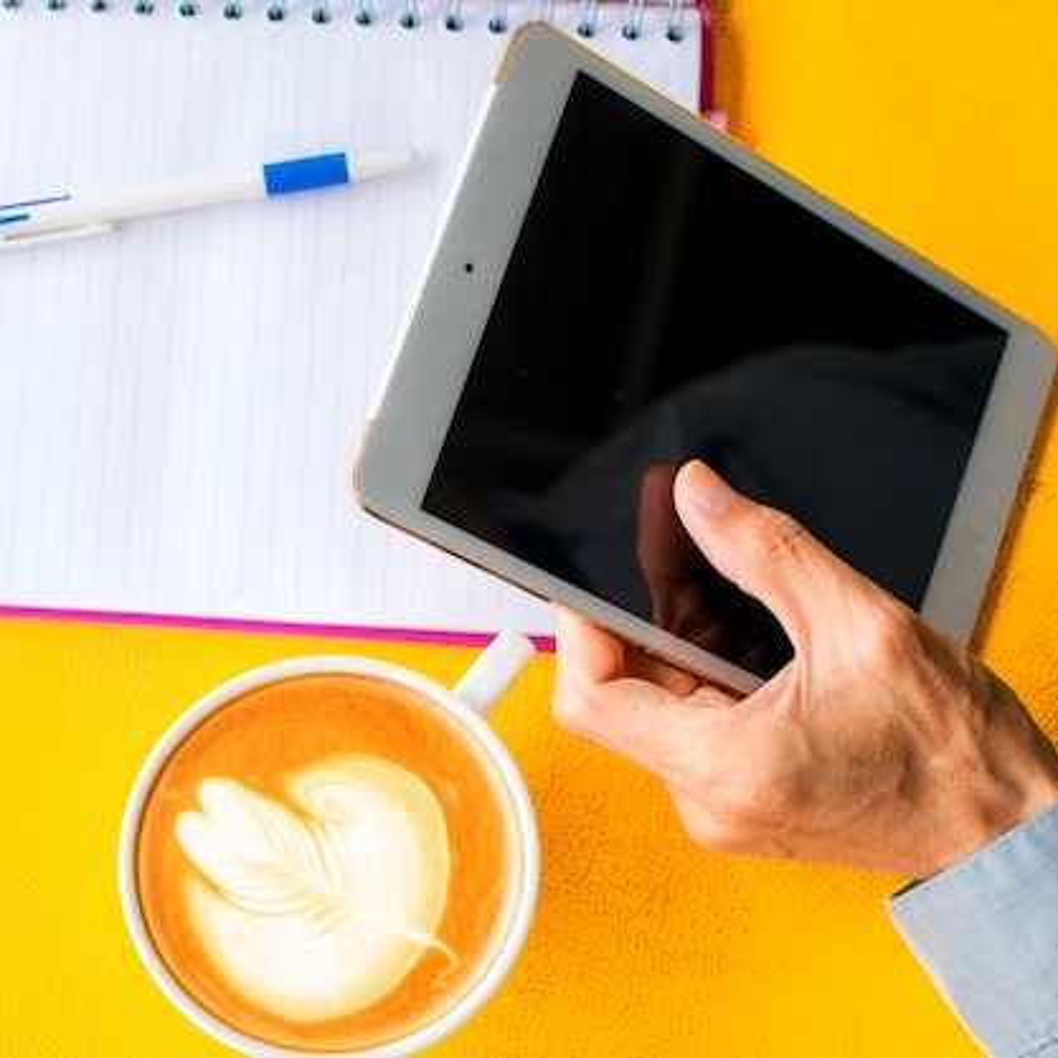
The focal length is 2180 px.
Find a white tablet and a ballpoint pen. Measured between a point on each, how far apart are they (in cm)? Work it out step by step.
White tablet: at (686, 361), depth ≈ 64.7 cm
Ballpoint pen: at (153, 201), depth ≈ 69.3 cm
Gap across the image ≈ 17.2 cm
Depth gap = 69.3 - 64.7 = 4.6 cm
Distance = √(gap across the image² + depth gap²) = √(17.2² + 4.6²) = 17.8 cm
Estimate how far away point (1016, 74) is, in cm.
72.5
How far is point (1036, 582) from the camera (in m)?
0.704
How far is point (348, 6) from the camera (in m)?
0.711
